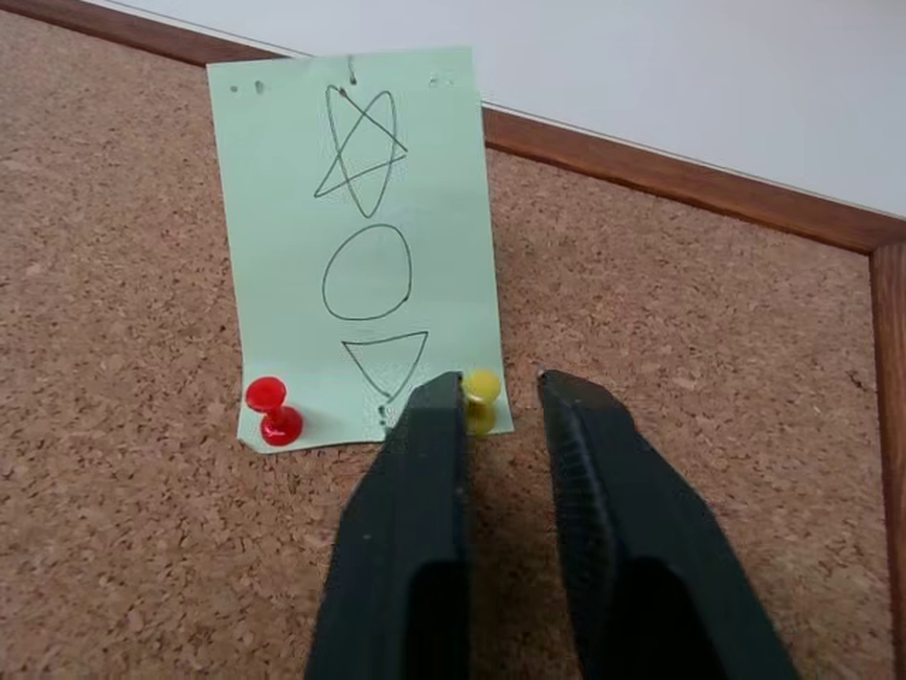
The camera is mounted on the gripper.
Between the red pushpin and the image centre, which has the larger pixel x-coordinate, the object or the centre?
the centre
With a gradient filter shading the lower part of the frame, which of the pale green note or the red pushpin receives heavier shading?
the red pushpin
For a loop over y counting up from 0 in top-left-origin pixel coordinates, which is reached first, the red pushpin or the pale green note?
the pale green note
Would turning the camera left swing it toward or away from the red pushpin?
toward
